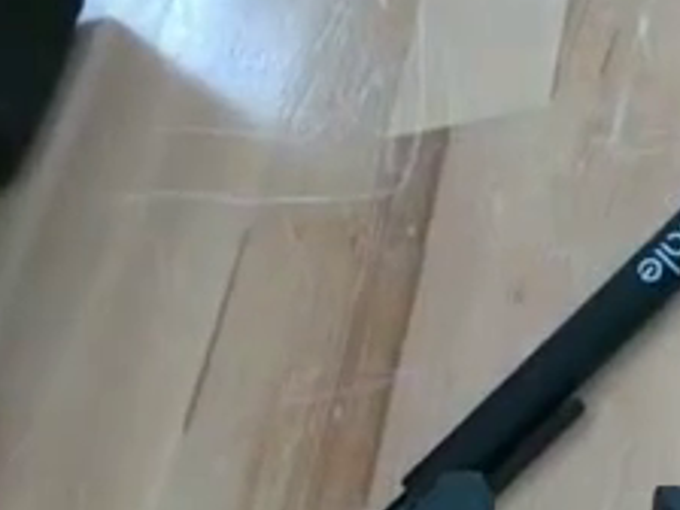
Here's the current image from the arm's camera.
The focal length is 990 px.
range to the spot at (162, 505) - 22.4 cm
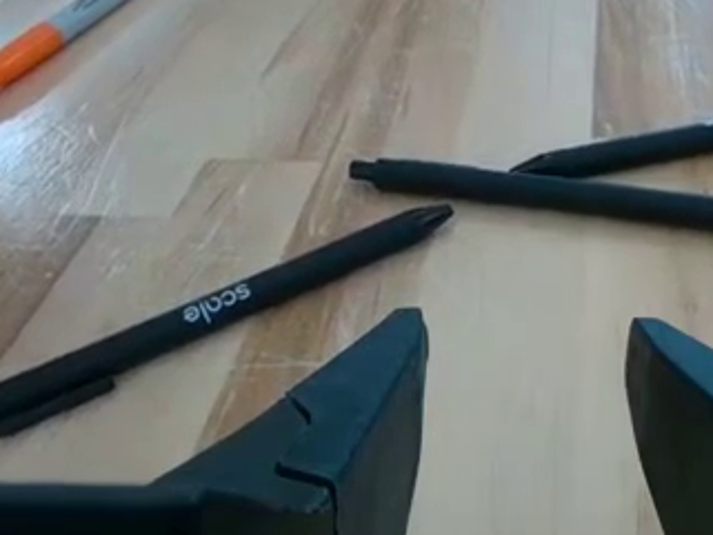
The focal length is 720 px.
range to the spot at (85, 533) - 3.7 cm
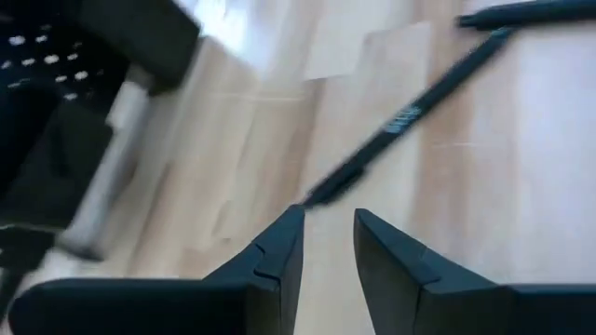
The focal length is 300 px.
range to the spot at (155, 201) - 26.4 cm
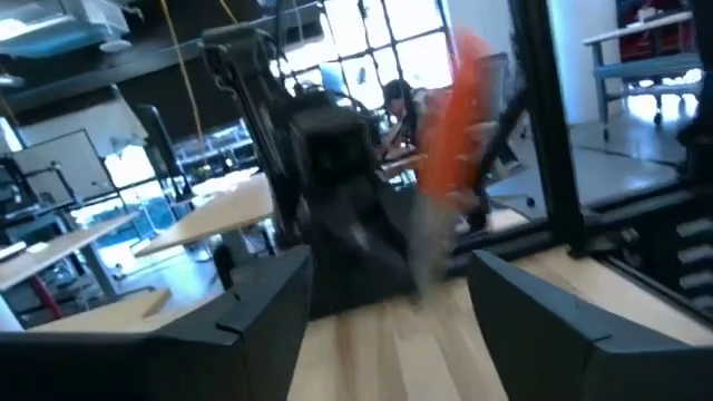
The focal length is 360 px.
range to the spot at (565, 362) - 6.4 cm
